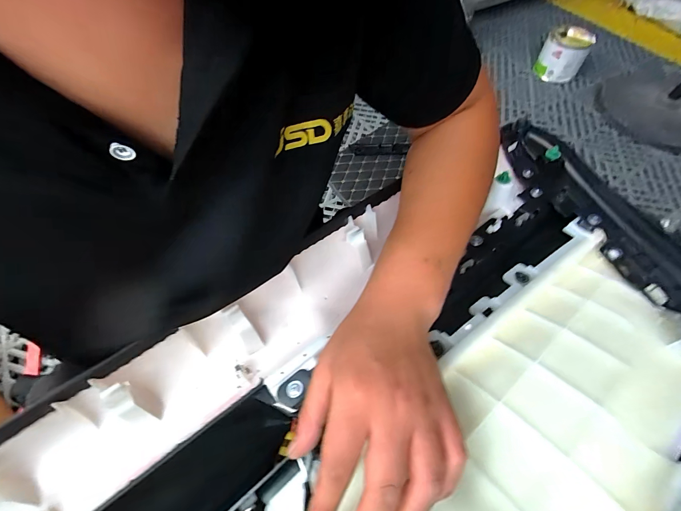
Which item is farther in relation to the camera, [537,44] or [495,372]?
[537,44]

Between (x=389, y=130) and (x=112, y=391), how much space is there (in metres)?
0.59

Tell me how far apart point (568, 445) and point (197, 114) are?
315 mm

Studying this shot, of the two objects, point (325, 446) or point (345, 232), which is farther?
point (345, 232)

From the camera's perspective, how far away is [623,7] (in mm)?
1899

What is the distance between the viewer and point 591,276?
344 millimetres

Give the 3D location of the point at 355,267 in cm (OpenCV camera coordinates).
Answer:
(1.6, 1.3, 35.7)

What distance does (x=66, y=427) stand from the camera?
25.4 centimetres

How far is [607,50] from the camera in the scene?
170.1 centimetres

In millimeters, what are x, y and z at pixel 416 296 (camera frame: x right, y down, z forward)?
(60, 32, 257)

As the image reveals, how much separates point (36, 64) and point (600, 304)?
445 millimetres

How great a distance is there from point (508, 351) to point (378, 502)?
6.81 inches

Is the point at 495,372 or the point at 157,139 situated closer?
the point at 157,139

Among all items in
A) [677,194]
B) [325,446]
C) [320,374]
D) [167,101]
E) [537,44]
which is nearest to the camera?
[167,101]

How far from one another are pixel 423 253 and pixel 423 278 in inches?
0.81

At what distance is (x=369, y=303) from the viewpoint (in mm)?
253

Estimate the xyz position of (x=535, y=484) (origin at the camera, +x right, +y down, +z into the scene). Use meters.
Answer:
(0.128, 0.150, 0.212)

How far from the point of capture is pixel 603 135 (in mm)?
1247

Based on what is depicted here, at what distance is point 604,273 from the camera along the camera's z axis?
349 mm

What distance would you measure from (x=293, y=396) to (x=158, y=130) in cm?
22.3

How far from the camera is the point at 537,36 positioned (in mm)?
1617

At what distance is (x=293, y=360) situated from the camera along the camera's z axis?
0.29m

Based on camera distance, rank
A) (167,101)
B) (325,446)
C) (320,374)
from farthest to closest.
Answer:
(320,374)
(325,446)
(167,101)
